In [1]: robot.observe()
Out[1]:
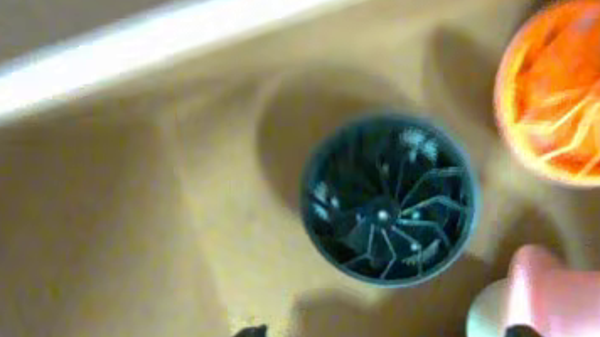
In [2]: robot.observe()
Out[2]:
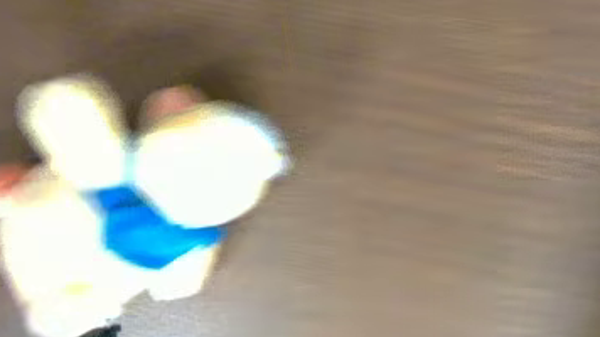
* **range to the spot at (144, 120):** 28.7cm
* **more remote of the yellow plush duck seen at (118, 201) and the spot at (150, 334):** the spot at (150, 334)
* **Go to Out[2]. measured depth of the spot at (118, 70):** 28.7cm
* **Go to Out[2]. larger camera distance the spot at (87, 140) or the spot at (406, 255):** the spot at (406, 255)
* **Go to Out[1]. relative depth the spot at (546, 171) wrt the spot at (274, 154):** -4.4cm
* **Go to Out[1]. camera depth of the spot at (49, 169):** 20.9cm
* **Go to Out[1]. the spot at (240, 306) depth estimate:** 19.8cm
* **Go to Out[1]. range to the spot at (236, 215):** 19.3cm
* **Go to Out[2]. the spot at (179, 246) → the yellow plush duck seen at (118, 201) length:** 3.1cm
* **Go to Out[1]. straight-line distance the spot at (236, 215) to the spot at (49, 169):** 7.0cm
